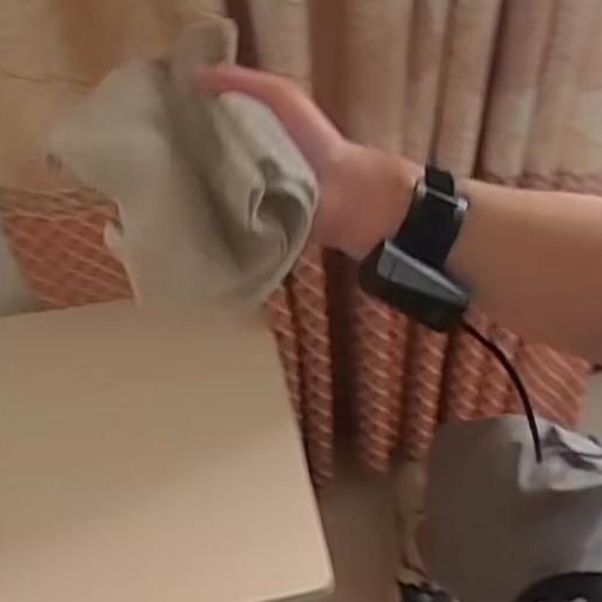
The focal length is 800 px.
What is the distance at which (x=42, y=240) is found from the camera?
1.036 m

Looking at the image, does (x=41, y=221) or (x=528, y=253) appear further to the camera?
(x=41, y=221)

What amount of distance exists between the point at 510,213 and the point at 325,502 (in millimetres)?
883

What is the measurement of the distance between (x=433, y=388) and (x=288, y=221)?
2.934 feet

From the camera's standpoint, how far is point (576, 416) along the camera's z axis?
135.6cm

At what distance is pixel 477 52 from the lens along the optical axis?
0.904 m

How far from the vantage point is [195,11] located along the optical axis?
78.5cm

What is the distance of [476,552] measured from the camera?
39.38 inches

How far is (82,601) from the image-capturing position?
97.1 centimetres

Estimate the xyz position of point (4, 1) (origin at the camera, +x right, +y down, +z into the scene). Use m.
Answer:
(-0.300, -0.303, 0.800)

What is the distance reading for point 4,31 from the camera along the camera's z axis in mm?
817

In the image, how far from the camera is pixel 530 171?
1.032 metres

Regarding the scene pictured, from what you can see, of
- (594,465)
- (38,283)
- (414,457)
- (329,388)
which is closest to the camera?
(594,465)

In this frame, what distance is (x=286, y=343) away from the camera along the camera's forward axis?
3.697 ft

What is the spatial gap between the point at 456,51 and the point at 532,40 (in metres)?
0.086

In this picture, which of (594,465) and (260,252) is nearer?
(260,252)

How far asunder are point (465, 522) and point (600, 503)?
1.031 ft

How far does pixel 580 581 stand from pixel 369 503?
0.678 metres

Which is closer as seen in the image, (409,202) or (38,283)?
(409,202)

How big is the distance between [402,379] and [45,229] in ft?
1.987

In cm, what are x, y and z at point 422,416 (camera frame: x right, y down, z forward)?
(20.5, 19.4, 136.2)

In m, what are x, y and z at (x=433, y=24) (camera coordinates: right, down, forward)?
(0.152, -0.318, 0.904)

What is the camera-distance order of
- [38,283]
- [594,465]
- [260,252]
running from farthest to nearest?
[38,283]
[594,465]
[260,252]
